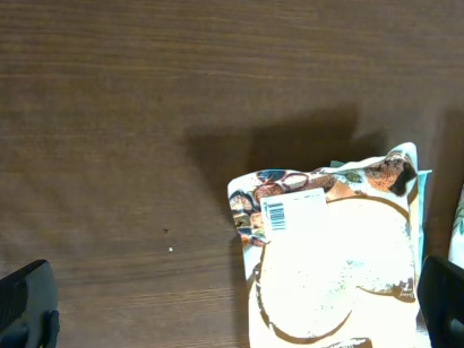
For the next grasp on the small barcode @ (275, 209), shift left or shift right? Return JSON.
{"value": "right"}
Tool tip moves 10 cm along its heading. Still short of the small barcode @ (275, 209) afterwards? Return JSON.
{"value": true}
